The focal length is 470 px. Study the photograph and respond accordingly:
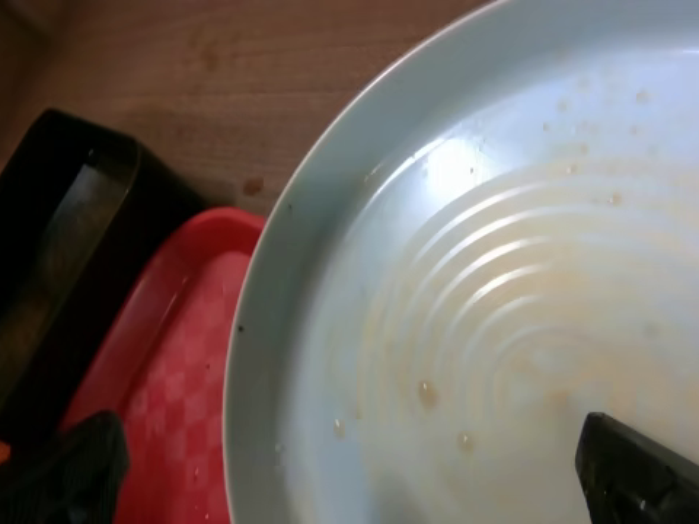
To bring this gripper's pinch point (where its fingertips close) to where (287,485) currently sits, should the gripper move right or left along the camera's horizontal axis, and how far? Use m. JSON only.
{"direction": "left", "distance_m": 0.020}

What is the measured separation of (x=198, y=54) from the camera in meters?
0.314

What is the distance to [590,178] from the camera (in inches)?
5.05

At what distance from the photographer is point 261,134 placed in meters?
0.238

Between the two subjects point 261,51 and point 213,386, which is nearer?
point 213,386

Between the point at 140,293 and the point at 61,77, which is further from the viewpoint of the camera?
the point at 61,77

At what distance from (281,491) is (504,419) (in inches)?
2.82

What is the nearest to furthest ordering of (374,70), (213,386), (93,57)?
1. (213,386)
2. (374,70)
3. (93,57)

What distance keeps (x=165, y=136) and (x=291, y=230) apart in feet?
0.609

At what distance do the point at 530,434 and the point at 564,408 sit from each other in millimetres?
11

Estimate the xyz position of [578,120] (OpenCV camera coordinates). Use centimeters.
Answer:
(6.6, -4.1, 13.5)

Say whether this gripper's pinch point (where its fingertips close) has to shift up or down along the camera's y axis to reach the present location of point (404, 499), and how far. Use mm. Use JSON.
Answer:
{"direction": "down", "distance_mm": 31}

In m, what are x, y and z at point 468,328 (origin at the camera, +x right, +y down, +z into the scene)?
(0.034, 0.019, 0.135)

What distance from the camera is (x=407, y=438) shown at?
134mm

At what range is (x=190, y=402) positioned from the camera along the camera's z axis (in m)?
0.190

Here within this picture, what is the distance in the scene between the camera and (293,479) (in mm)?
147

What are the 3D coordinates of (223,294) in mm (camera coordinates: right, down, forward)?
(-54, 14, 204)

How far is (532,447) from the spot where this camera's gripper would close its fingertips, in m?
0.051

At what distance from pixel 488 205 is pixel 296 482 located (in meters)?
0.103

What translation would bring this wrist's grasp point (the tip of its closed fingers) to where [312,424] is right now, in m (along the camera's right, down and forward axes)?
(-0.012, 0.017, 0.055)

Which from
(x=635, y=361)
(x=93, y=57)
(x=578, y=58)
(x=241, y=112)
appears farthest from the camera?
(x=93, y=57)

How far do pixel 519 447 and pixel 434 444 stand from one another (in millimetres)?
23

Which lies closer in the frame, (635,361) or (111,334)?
(635,361)

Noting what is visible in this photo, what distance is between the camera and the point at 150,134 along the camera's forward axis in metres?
0.306

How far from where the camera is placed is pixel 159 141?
0.296 meters

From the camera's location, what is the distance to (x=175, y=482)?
17.9 cm

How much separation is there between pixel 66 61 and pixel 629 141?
1.737 feet
